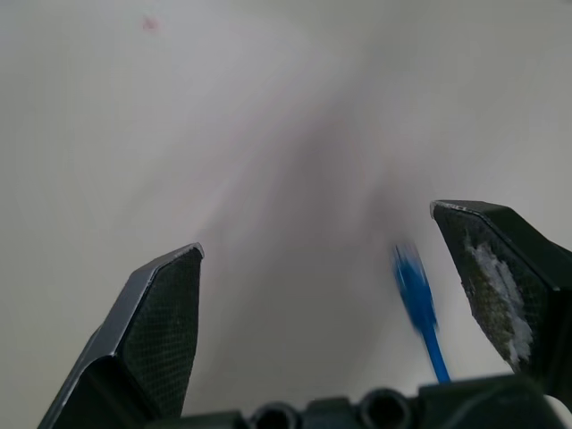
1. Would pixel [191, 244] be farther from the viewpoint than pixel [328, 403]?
Yes.
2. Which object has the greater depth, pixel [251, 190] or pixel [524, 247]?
pixel [251, 190]
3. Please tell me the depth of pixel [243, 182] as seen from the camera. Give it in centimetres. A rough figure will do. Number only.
15
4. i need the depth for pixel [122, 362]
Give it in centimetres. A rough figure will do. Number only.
6
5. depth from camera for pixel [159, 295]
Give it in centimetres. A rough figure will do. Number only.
8
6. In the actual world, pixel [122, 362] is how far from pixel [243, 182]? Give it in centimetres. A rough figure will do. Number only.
10
